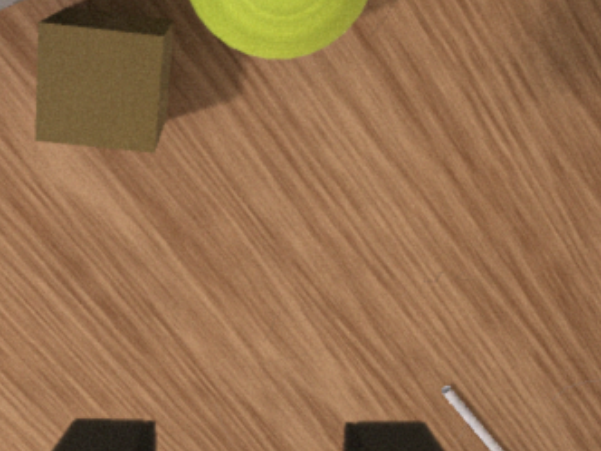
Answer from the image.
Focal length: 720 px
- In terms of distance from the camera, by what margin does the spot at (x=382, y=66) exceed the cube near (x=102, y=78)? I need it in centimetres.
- The camera's distance to the spot at (x=382, y=66) is greater than its distance to the cube near (x=102, y=78) by 3.2 centimeters.
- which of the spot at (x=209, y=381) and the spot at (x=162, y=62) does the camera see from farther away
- Between the spot at (x=209, y=381) and the spot at (x=162, y=62), the one lying at greater depth is the spot at (x=209, y=381).
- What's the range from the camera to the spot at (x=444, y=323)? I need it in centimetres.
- The depth of the spot at (x=444, y=323) is 22.1 centimeters.
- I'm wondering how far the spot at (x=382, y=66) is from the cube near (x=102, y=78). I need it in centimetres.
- The segment joining the cube near (x=102, y=78) and the spot at (x=382, y=66) has a length of 7.3 centimeters.
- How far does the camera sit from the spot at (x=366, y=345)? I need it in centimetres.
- The camera sees the spot at (x=366, y=345) at a depth of 22.2 centimeters.
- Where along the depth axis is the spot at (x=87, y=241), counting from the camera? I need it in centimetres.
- Looking through the camera, the spot at (x=87, y=241) is about 20.1 centimeters away.
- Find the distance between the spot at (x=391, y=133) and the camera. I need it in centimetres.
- The spot at (x=391, y=133) has a depth from the camera of 19.5 centimeters.
